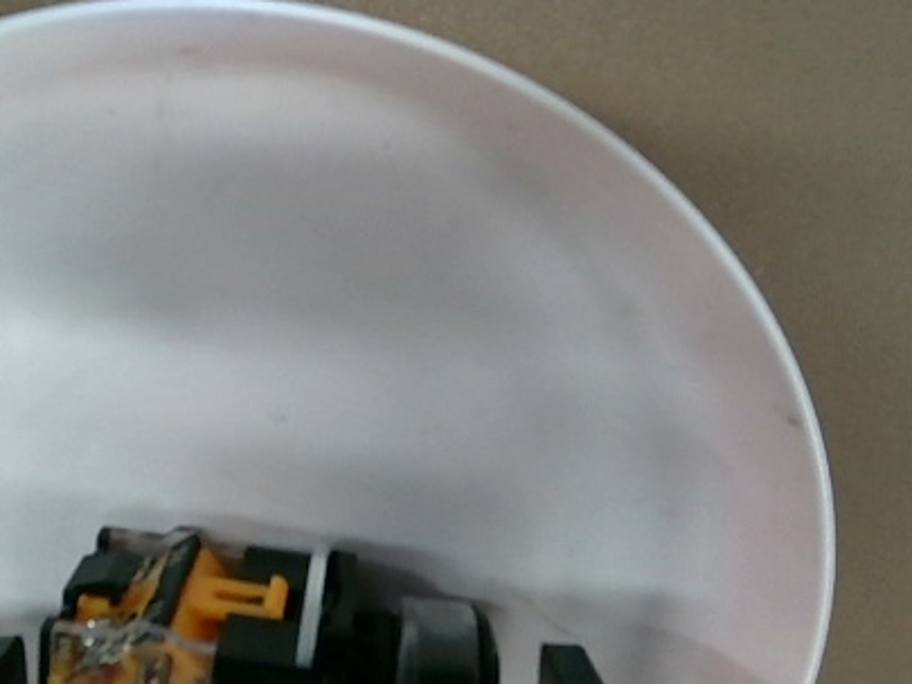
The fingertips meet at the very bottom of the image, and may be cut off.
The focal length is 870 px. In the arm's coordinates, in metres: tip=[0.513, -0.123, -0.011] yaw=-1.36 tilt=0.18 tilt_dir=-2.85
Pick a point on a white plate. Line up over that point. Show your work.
White plate: pixel (244, 266)
Going straight down, the gripper lands at: (290, 665)
Error right in the image ≈ -0.004 m
Error up in the image ≈ 0.079 m
Image right, in the arm's axes = (cos(yaw), sin(yaw)) = (cos(-1.36), sin(-1.36)) = (0.209, -0.978)
Image up, in the arm's axes = (-sin(yaw), cos(yaw)) = (0.978, 0.209)
Move = error right × image right + error up × image up = -0.004 × (0.209, -0.978) + 0.079 × (0.978, 0.209) = (0.076, 0.020) m
New position = tip + move = (0.513, -0.123) + (0.076, 0.020) = (0.589, -0.103) m
Distance to move = √(0.076² + 0.020²) = 0.079 m
Already lined up (within 0.02 m)? 0.079 ≥ 0.02, so no
